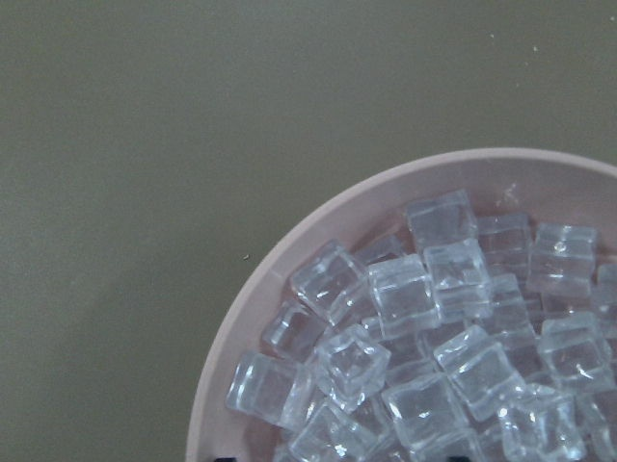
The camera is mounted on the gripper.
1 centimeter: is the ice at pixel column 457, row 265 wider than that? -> Yes.
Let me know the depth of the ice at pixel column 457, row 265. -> Around 16.9 centimeters.
